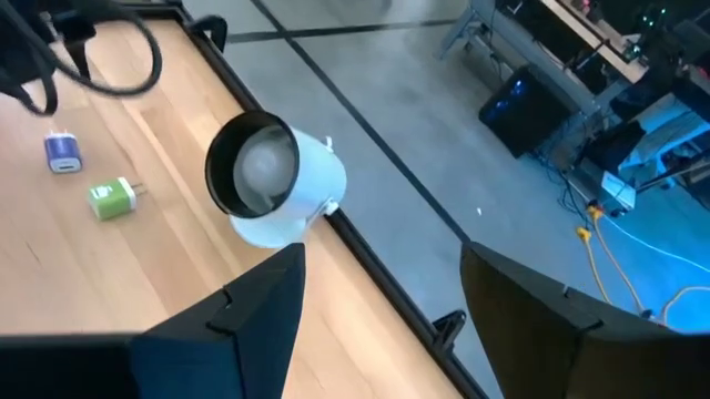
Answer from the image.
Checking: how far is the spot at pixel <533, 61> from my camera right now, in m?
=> The spot at pixel <533, 61> sits about 2.614 metres away.
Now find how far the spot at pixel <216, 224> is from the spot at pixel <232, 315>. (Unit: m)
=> Around 0.426 metres, point to point.
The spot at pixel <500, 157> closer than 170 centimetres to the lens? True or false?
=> false
